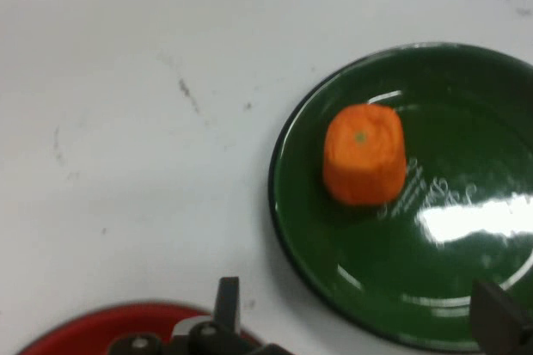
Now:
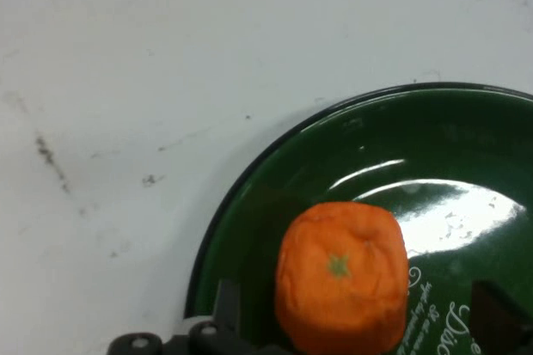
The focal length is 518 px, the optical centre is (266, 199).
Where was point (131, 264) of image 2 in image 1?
[235, 153]
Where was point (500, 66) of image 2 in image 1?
[487, 36]
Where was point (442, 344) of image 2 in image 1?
[426, 201]
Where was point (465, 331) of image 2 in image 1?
[442, 195]
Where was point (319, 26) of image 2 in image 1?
[364, 12]
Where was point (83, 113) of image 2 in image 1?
[208, 66]
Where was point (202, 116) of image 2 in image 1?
[283, 68]
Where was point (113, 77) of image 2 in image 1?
[227, 45]
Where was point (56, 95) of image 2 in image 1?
[191, 56]
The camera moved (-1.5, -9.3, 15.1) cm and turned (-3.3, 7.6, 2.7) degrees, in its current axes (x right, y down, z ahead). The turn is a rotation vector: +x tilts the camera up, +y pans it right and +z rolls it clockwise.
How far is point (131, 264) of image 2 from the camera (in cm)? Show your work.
In image 1: (235, 153)
Lens distortion: small
Corrected for the turn = (235, 153) rotated by (3.3, -7.6, -2.7) degrees = (162, 125)
Disparity in y = 125 - 264 = -139 px
Pixels from centre = 125 - 199 = -74 px
Depth = (focal length * move down - pixels from centre * move ahead) / disparity = (518 * (-9.3) - (-74) * 15.1) / (-139) = (-4817.4 - (-1117.4)) / (-139) = -3700 / (-139) = 26.6 cm
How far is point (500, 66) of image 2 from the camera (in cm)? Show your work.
In image 1: (487, 36)
Lens distortion: small
Corrected for the turn = (487, 36) rotated by (3.3, -7.6, -2.7) degrees = (405, 2)
Disparity in x = 405 - 500 = -95 px
Pixels from centre = 405 - 266 = 139 px
Depth = (focal length * move right - pixels from centre * move ahead) / disparity = (518 * (-1.5) - 139 * 15.1) / (-95) = (-777 - 2098.9) / (-95) = -2875.9 / (-95) = 30.3 cm
